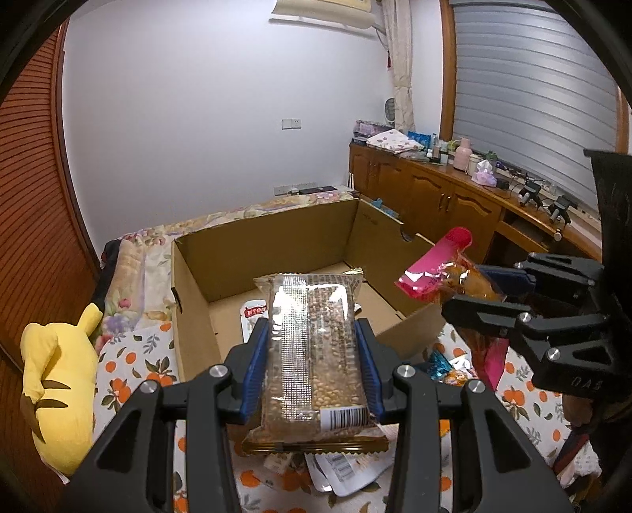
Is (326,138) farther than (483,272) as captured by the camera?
Yes

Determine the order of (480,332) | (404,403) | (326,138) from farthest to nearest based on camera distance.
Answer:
(326,138) > (480,332) > (404,403)

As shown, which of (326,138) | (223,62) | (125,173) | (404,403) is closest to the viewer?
(404,403)

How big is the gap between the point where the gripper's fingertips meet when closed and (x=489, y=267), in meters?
0.121

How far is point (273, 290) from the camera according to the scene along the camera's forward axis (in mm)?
122

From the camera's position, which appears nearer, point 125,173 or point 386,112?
point 125,173

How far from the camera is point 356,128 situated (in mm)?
2005

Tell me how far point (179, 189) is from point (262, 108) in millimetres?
936

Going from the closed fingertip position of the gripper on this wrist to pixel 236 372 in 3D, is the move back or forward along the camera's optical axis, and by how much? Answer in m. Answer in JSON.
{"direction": "back", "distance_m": 0.052}

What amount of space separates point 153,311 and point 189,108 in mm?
1545

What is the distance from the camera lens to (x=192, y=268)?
1.051 ft

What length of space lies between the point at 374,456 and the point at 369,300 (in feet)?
0.793

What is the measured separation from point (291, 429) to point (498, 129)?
1.988 metres

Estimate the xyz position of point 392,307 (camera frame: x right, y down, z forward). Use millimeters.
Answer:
(124, 71, 366)

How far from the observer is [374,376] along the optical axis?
0.258ft

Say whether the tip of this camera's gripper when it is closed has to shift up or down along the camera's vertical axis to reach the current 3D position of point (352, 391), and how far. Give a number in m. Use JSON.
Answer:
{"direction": "down", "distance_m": 0.021}

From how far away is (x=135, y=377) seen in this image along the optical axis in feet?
0.776

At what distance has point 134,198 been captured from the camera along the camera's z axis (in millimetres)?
1521

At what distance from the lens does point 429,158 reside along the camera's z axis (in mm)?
1552

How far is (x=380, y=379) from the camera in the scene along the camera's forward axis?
0.247 feet

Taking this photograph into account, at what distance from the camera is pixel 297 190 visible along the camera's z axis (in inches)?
85.24

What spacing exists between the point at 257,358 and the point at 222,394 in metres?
0.022

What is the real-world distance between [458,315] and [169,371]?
1.074 ft

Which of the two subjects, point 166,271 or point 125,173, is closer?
point 166,271

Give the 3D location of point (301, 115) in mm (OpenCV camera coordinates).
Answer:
(-110, -1250, 1792)

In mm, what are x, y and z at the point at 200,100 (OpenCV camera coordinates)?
(-854, -1218, 1377)

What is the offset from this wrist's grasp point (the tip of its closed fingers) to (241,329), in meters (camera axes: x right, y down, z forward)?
(-0.103, 0.061, 0.197)
